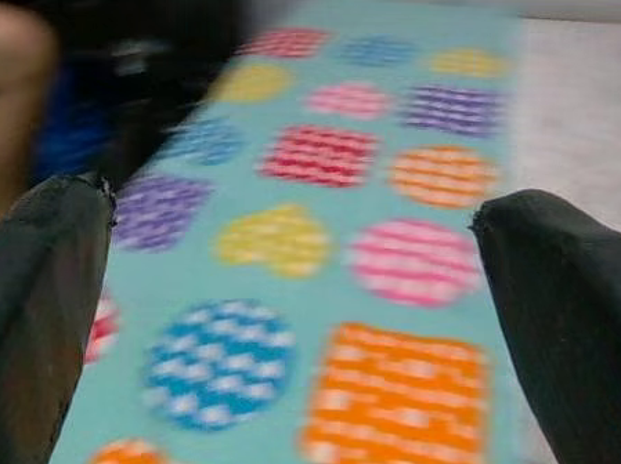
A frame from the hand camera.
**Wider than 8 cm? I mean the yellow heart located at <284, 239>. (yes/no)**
yes

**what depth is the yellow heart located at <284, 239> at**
624 mm

